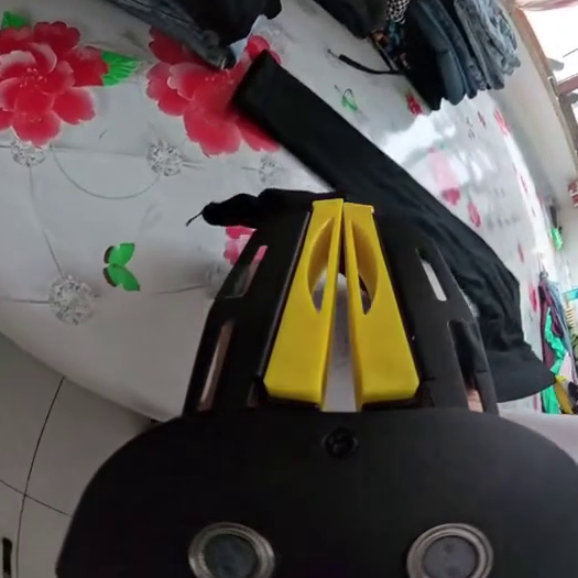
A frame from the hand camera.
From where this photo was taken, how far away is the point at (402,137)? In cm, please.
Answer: 52.2 centimeters.
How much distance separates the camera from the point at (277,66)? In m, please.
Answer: 0.328 meters.
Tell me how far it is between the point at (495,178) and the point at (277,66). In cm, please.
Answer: 100.5 centimeters.
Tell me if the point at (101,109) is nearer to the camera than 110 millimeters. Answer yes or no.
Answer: No.
